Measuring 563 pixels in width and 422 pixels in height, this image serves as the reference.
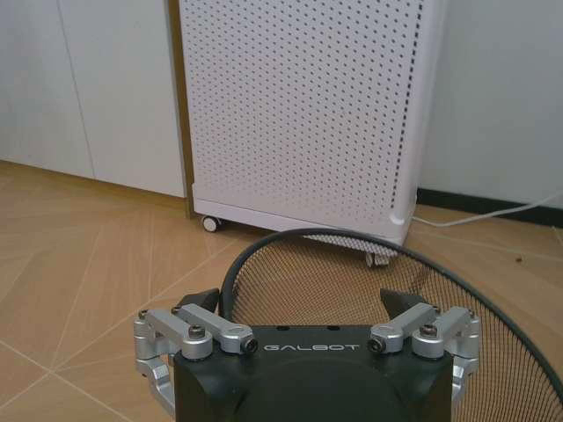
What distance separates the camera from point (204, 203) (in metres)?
0.948

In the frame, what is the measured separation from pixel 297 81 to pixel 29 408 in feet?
2.303

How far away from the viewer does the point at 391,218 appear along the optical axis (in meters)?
0.727

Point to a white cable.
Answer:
[493,214]

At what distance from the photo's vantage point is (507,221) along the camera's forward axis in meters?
1.069

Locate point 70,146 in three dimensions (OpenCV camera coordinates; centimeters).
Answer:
(-71.3, -23.9, 117.0)

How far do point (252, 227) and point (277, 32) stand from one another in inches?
20.60

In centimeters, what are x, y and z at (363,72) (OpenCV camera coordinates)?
(15.5, -27.1, 64.8)

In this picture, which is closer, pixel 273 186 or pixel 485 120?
pixel 273 186

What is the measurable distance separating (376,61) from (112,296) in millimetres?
693

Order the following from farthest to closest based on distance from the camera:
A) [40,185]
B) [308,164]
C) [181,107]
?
1. [40,185]
2. [181,107]
3. [308,164]

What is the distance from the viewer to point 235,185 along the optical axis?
87.7 centimetres

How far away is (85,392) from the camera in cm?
49.8

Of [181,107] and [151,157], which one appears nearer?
[181,107]

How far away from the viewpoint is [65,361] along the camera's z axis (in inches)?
21.70

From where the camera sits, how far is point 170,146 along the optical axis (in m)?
0.968

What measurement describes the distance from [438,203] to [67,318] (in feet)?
3.580

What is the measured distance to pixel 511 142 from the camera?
3.336ft
